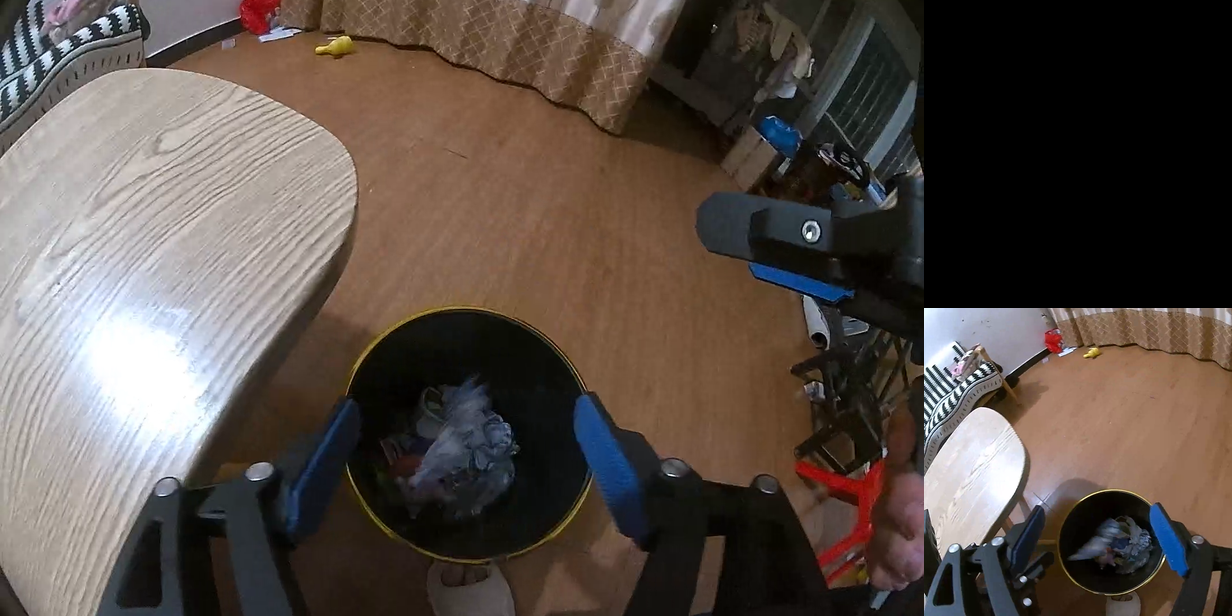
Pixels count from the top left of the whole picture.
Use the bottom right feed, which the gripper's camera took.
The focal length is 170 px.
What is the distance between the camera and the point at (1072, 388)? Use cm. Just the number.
119.3

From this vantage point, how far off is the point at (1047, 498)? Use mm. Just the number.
760

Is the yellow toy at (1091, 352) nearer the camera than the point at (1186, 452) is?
No.

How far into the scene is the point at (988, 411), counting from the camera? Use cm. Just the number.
44.5

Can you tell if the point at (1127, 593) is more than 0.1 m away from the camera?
Yes.

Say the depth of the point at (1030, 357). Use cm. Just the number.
183.0

